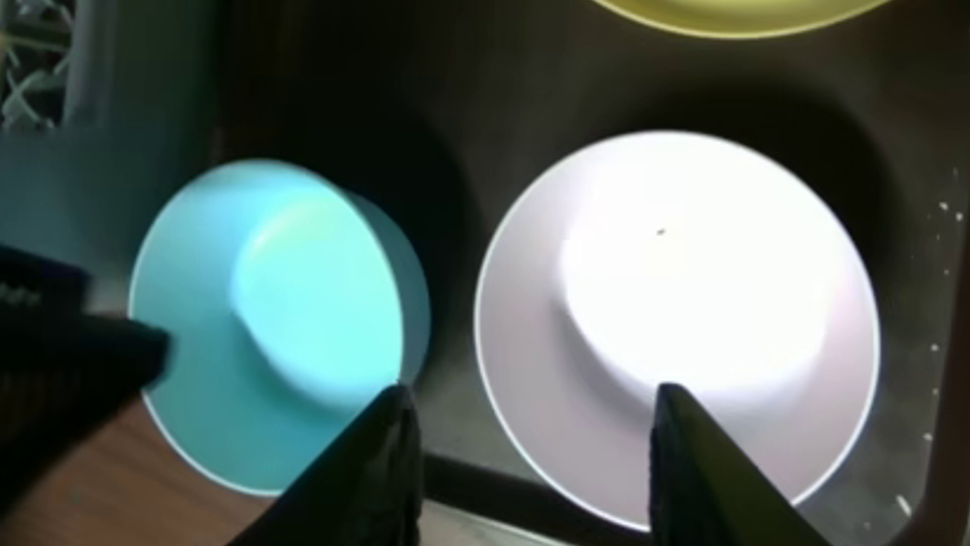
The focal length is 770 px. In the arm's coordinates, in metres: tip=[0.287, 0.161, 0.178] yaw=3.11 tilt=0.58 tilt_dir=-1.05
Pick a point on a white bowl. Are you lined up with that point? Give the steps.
White bowl: pixel (676, 276)
Spot straight below the gripper: (697, 300)
Offset right in the image ~ -0.007 m
Offset up in the image ~ 0.009 m
Image right, in the arm's axes = (cos(yaw), sin(yaw)) = (cos(3.11), sin(3.11)) = (-1.000, 0.032)
Image up, in the arm's axes = (-sin(yaw), cos(yaw)) = (-0.032, -1.000)
Move = offset right * image right + offset up * image up = -0.007 * (-1.000, 0.032) + 0.009 * (-0.032, -1.000) = (0.007, -0.009) m
Target = tip + move = (0.287, 0.161) + (0.007, -0.009) = (0.294, 0.152) m
Distance to move = sqrt(0.007**2 + (-0.009)**2) = 0.011 m
Lined up (within 0.02 m)? 0.011 < 0.02, so yes
